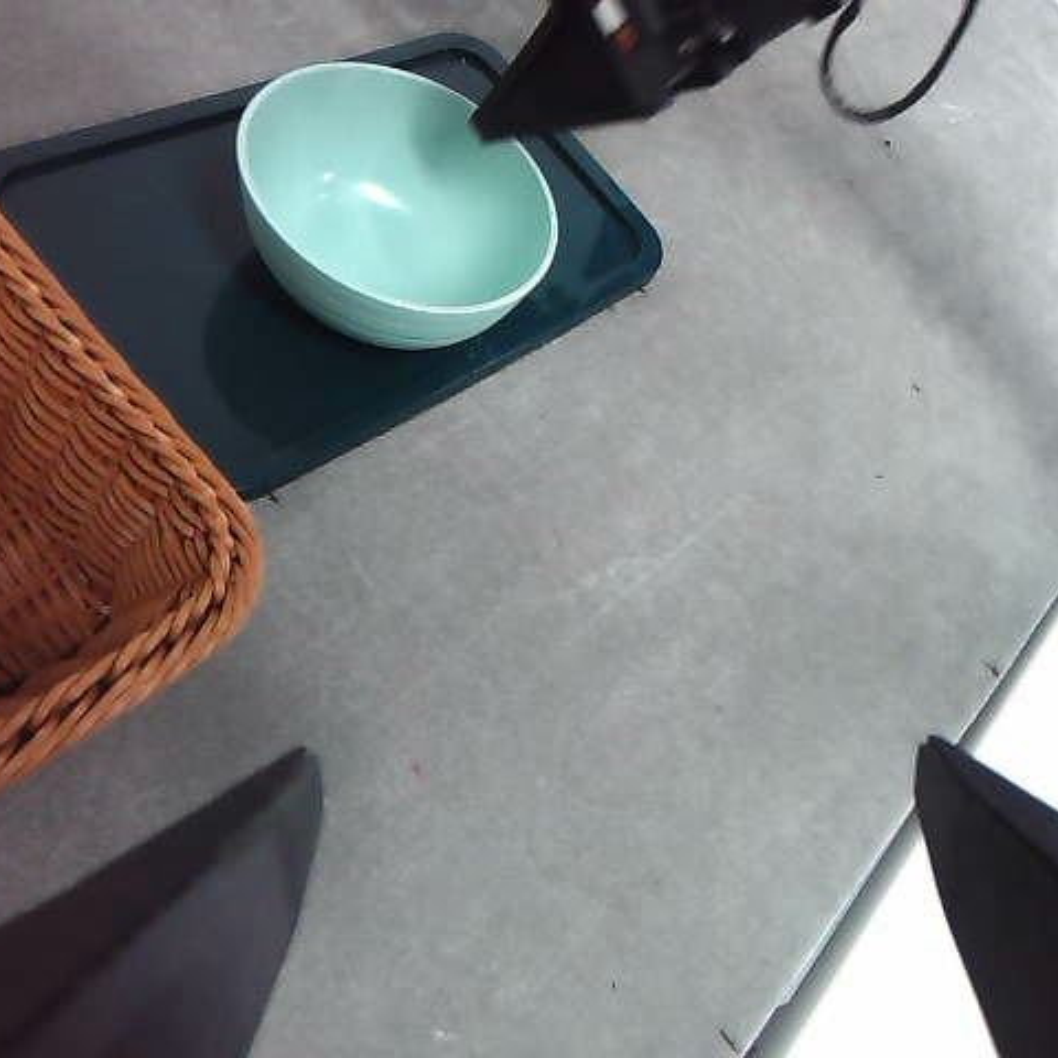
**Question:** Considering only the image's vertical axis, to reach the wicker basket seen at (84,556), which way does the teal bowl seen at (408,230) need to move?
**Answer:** down

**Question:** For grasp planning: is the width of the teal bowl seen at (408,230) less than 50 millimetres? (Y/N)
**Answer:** N

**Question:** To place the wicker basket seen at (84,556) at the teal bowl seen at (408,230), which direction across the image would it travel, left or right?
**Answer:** right

